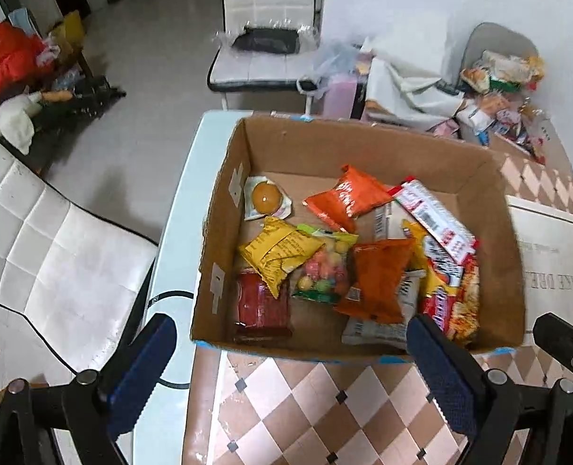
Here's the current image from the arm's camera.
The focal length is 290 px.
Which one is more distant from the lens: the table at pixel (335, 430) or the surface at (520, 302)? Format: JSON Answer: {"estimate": "table at pixel (335, 430)"}
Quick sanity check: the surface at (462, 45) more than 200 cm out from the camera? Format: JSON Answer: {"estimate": false}
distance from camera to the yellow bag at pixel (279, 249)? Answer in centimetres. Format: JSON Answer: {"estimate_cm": 31.5}
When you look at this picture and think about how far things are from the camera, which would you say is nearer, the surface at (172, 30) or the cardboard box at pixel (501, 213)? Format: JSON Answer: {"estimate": "cardboard box at pixel (501, 213)"}
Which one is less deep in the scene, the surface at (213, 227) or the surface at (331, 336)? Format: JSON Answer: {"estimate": "surface at (213, 227)"}
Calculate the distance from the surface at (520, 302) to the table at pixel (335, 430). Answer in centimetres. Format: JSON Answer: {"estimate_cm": 26.0}
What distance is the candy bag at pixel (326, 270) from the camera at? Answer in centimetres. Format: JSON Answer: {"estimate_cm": 32.9}
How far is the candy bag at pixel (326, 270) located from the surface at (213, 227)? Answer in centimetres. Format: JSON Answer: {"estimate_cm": 13.6}
